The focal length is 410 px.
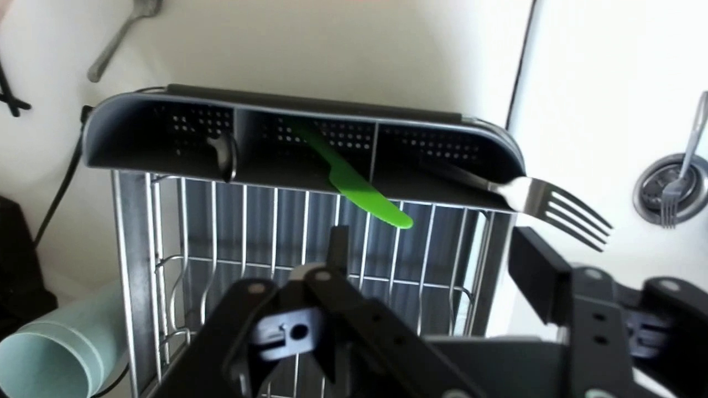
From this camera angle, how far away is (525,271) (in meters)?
0.152

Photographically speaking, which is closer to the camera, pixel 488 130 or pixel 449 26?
pixel 488 130

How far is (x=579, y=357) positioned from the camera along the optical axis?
0.079 m

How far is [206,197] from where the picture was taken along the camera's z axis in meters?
0.408

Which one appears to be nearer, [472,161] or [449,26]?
[472,161]

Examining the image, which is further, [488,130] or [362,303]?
[488,130]

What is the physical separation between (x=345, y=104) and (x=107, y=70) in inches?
11.60

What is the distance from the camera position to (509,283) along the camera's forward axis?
17.92 inches

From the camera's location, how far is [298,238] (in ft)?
1.341

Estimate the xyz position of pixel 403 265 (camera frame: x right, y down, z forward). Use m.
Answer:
(0.046, 0.064, 0.407)

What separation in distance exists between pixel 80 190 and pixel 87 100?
0.343 ft

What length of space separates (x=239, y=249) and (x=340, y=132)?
0.169 metres

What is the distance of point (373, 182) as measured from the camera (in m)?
0.292

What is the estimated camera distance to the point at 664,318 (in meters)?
0.111

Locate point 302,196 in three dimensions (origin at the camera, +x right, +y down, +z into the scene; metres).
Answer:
(-0.054, -0.005, 0.401)

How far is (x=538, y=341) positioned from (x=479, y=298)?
0.288 metres

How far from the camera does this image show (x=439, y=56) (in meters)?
0.391

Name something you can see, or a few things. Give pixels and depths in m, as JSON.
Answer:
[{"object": "dark holder", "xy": [277, 103], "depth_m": 0.269}, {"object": "fork", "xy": [531, 194], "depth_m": 0.257}, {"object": "spoon", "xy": [224, 152], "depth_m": 0.269}, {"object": "green knife", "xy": [359, 190], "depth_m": 0.276}]
